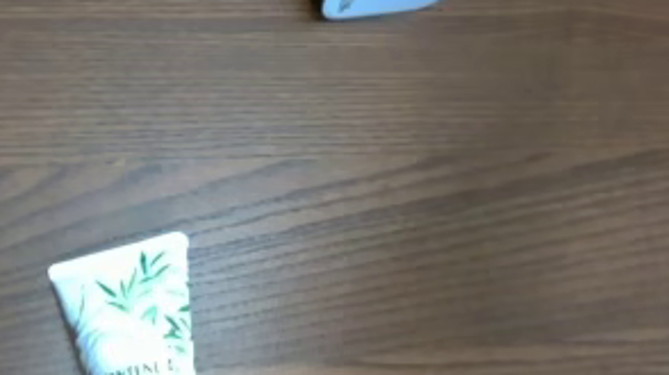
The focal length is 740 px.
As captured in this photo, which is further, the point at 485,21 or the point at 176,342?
the point at 485,21

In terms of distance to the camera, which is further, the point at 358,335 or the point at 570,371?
the point at 570,371

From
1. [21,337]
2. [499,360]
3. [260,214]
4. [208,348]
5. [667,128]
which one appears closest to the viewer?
[21,337]

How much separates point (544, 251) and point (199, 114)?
233 millimetres

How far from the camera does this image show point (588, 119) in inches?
20.89

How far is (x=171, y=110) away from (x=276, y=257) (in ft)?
0.345

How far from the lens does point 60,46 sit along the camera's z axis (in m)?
0.410

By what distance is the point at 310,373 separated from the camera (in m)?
0.415

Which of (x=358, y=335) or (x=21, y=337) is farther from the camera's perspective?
(x=358, y=335)

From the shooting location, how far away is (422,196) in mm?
470

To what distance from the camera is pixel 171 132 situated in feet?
1.383

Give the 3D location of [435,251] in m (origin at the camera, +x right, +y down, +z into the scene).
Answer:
(0.059, 0.039, 0.464)

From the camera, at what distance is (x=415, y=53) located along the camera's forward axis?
0.495 meters

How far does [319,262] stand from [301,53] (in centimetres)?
13.0

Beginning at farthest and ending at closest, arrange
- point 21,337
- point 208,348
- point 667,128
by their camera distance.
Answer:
point 667,128 → point 208,348 → point 21,337

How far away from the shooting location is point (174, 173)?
0.416m

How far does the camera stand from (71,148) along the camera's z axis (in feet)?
1.304

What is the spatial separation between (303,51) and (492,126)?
0.132 metres

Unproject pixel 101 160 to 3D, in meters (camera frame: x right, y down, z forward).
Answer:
(-0.131, -0.016, 0.402)

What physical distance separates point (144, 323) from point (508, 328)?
223mm

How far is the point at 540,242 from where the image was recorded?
49.3 cm

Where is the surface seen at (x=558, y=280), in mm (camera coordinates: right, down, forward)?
(137, 59, 490)

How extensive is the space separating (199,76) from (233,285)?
0.413 feet
